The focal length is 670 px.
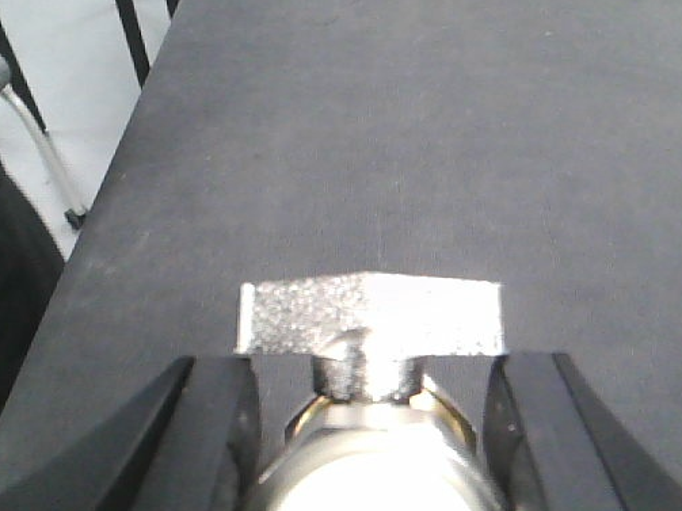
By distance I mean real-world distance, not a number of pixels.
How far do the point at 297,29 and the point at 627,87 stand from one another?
0.34m

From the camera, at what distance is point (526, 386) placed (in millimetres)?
100

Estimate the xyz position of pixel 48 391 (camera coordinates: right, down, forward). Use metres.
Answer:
(-0.175, 0.080, 0.416)

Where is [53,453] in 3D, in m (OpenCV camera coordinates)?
(-0.167, 0.114, 0.407)

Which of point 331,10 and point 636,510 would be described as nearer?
point 636,510

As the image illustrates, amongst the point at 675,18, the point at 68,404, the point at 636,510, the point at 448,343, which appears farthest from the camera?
the point at 675,18

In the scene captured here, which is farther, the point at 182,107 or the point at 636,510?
the point at 182,107

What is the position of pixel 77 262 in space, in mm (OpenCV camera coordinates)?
(-189, 4, 491)

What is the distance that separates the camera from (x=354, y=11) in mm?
729

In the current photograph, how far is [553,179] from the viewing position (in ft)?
1.74

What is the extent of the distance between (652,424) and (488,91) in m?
0.34

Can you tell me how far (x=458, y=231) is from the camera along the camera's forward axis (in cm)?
50.2

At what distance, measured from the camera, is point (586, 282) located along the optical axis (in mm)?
465

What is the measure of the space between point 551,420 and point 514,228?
0.42 meters

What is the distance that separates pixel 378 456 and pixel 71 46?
2425 mm

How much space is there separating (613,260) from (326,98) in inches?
11.60

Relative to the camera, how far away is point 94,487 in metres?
0.08

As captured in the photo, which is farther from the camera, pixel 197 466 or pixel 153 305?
pixel 153 305

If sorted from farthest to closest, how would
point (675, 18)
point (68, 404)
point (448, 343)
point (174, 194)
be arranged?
point (675, 18)
point (174, 194)
point (68, 404)
point (448, 343)

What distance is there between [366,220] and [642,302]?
0.20 metres

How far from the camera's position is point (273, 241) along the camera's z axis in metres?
0.50

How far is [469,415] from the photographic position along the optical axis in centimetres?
41.8

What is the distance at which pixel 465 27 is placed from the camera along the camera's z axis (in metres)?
0.70
